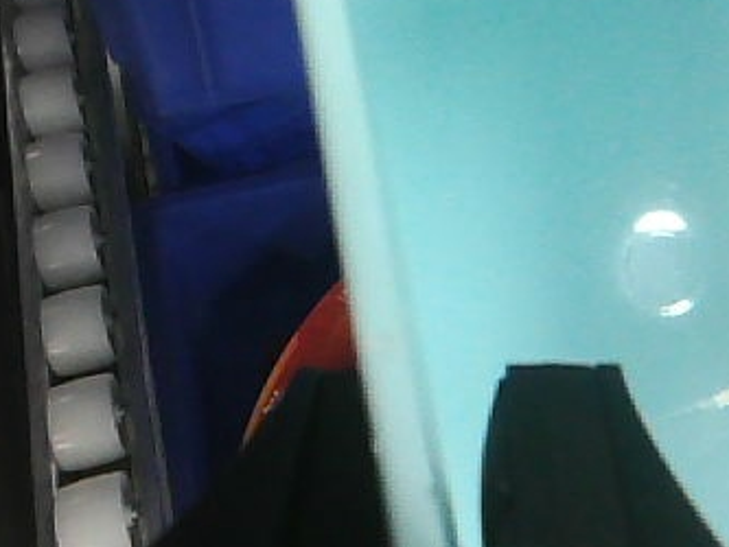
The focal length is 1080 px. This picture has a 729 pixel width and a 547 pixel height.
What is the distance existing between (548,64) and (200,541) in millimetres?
144

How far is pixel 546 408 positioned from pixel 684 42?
128 mm

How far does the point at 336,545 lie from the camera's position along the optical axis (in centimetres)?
9.2

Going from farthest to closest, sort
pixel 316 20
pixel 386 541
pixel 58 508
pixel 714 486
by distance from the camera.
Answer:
pixel 58 508, pixel 714 486, pixel 316 20, pixel 386 541

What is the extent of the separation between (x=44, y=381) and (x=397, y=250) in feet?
0.776

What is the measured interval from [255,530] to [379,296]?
0.027m

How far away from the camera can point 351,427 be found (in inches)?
4.07

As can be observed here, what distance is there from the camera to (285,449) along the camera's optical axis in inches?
3.88

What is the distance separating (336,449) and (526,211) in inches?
4.55

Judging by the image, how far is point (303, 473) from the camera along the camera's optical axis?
96 mm

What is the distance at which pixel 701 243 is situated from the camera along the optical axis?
20.3 centimetres

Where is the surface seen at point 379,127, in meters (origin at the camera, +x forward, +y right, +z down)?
(0.215, 0.003, -0.029)

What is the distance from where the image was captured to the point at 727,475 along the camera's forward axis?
0.204 metres

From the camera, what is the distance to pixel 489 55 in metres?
0.210

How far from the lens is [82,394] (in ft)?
1.324

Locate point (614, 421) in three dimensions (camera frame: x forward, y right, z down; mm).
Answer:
(98, 22, 13)

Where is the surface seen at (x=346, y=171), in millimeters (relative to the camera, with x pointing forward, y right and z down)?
(111, -2, -10)

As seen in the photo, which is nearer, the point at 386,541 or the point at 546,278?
the point at 386,541

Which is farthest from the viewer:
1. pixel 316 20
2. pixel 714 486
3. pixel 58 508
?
pixel 58 508

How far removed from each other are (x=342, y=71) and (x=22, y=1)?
453 mm

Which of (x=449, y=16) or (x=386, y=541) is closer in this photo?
(x=386, y=541)

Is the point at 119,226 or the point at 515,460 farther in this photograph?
the point at 119,226

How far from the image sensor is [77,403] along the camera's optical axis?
1.320ft
